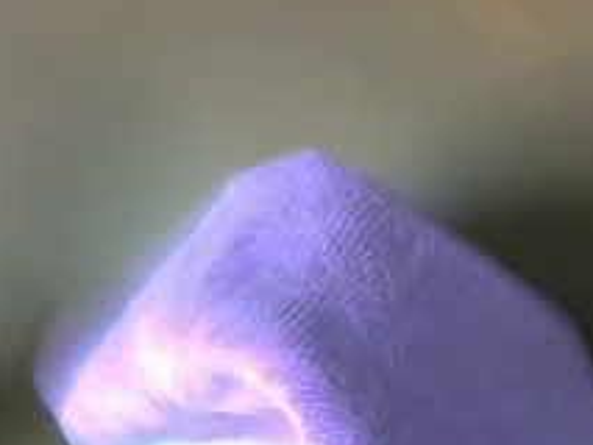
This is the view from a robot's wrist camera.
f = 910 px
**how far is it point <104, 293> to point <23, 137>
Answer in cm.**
6.3 centimeters

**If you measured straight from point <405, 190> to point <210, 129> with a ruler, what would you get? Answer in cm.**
7.0 centimeters

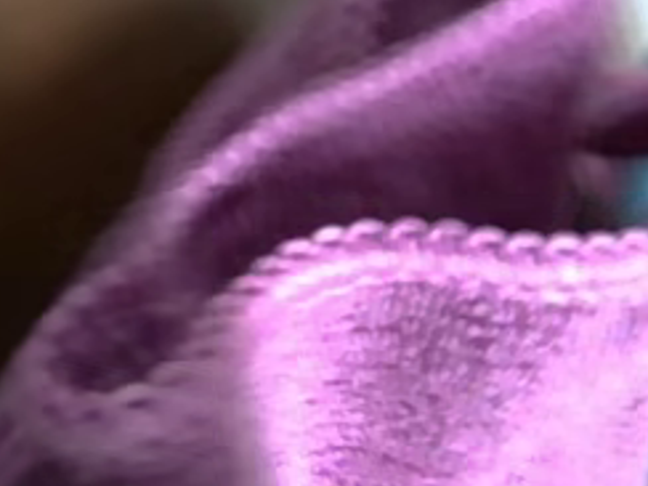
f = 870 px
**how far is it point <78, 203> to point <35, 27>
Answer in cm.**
1.9 centimeters

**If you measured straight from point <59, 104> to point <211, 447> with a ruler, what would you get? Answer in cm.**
4.6 centimeters

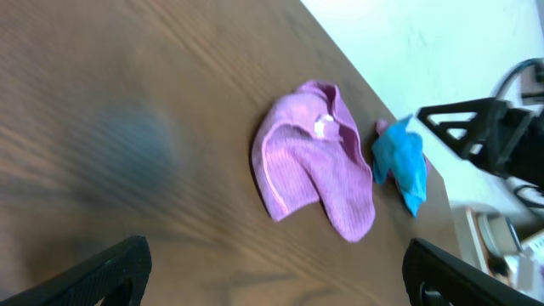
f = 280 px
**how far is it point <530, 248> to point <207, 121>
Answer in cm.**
148.8 centimeters

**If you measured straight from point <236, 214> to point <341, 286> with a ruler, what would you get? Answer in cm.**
19.4 centimeters

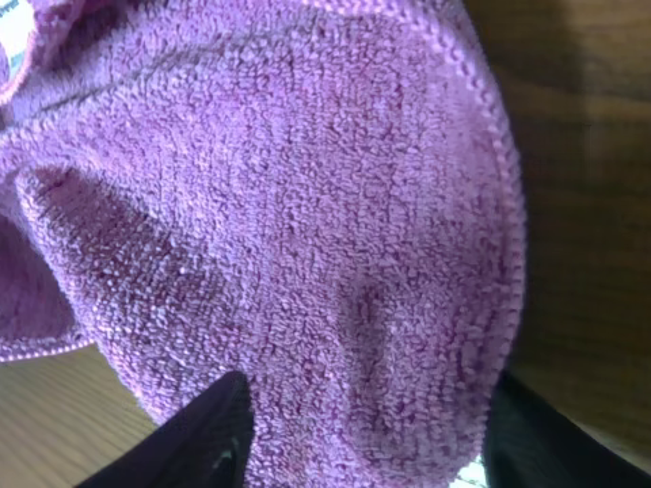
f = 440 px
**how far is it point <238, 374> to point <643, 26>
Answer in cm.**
10.6 centimeters

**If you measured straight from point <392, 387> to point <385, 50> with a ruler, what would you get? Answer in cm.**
7.6 centimeters

